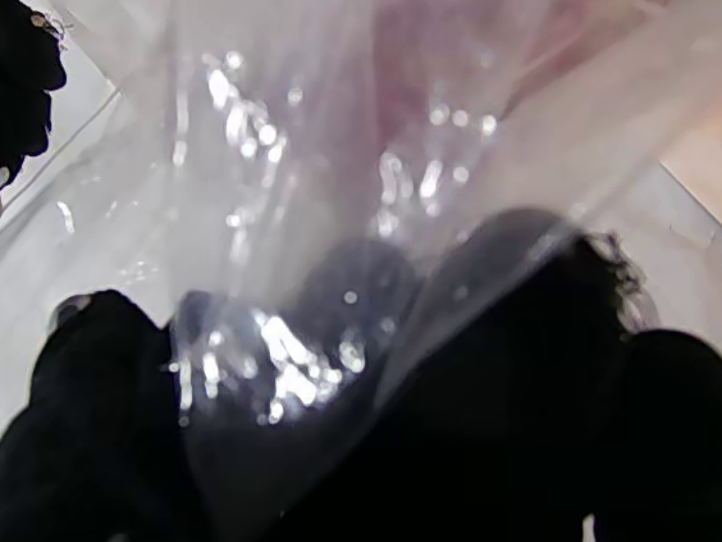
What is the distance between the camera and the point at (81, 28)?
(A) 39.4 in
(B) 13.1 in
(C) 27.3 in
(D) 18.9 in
D
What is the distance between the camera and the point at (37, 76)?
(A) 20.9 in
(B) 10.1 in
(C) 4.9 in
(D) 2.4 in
B
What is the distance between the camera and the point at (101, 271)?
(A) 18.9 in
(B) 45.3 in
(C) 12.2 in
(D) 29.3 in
A
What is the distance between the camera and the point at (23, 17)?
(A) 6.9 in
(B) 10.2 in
B
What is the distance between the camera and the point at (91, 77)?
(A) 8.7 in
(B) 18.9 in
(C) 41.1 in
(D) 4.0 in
B
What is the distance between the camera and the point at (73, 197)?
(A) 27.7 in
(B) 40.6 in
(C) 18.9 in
C
